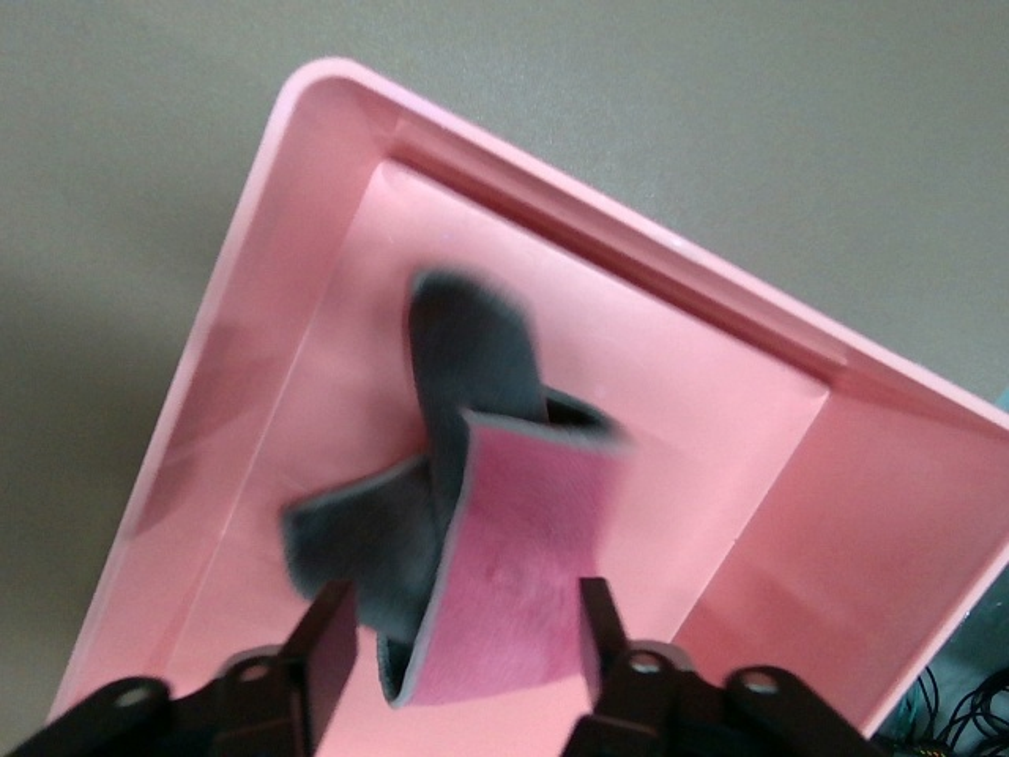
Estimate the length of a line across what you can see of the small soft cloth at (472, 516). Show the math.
Actual span ≈ 14.2 cm
Endpoints: (381, 680), (545, 388)
Apparent span = √((545 - 381)² + (680 - 388)²) = 335 px
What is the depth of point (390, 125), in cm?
17.5
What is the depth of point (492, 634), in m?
0.236
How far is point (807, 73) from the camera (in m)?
0.238
